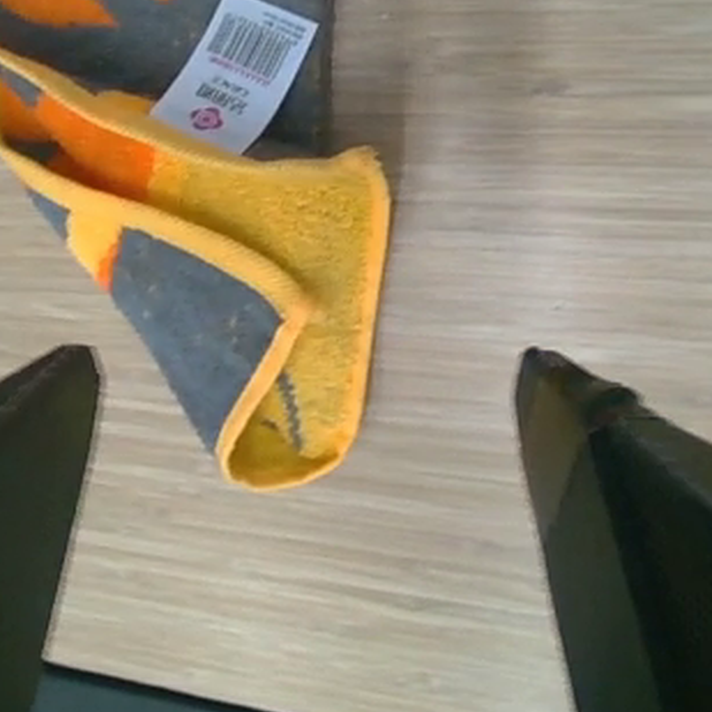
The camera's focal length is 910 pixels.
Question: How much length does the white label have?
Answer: Approximately 4.4 centimeters.

